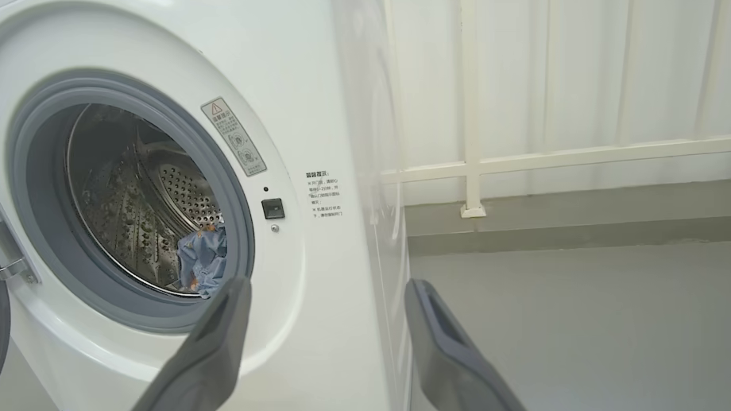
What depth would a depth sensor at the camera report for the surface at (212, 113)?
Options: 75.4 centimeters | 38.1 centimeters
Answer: 38.1 centimeters
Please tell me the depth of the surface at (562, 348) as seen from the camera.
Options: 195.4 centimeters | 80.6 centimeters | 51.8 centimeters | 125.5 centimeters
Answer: 80.6 centimeters
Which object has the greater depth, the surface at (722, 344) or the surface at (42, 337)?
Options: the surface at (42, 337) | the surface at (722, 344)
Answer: the surface at (722, 344)
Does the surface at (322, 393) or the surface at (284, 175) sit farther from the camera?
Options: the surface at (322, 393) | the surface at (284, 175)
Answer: the surface at (322, 393)
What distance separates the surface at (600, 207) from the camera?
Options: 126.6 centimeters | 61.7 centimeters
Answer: 126.6 centimeters
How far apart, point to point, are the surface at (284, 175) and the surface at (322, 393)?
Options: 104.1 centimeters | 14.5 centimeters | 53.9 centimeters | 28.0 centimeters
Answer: 28.0 centimeters
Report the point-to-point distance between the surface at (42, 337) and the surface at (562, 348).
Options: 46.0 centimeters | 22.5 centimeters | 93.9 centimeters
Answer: 93.9 centimeters
